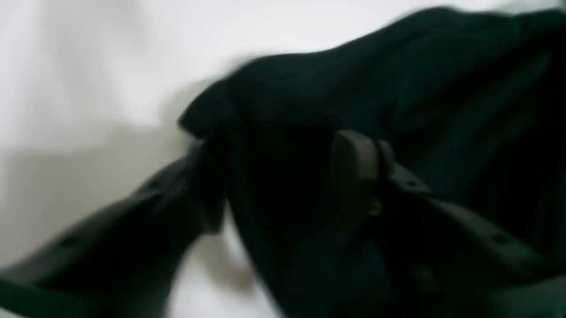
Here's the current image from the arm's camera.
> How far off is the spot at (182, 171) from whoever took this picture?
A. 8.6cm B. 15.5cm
A
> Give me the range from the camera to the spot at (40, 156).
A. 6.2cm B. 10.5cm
B
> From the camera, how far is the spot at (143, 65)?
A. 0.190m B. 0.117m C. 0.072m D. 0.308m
B
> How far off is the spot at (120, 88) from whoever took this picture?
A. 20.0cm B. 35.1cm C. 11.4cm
C
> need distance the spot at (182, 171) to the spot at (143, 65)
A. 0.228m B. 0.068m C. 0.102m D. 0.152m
B
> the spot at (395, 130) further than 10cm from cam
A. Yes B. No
A
